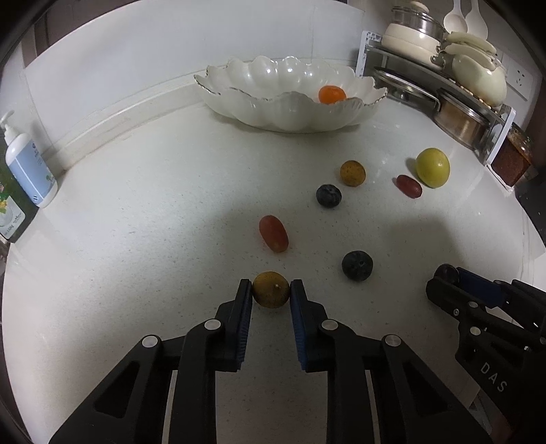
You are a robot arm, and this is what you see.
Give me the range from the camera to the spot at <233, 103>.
194 mm

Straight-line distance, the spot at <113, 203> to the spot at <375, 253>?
265 mm

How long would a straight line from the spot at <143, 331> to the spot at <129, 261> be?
62 mm

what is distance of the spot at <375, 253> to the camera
152 mm

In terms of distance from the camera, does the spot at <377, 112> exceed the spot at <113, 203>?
yes

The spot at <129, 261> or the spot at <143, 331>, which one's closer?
the spot at <143, 331>

